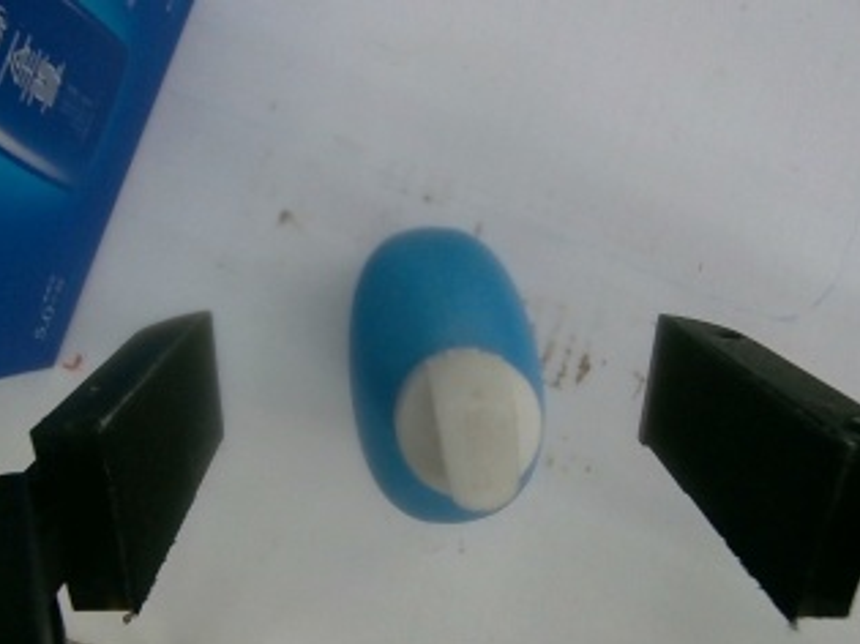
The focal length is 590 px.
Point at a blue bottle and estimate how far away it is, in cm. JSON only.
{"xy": [443, 358], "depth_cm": 13.9}
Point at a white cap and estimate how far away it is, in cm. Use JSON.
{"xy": [468, 416], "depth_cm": 12.7}
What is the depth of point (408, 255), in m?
0.165
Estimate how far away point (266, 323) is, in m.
0.316
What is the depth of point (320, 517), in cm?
32.3
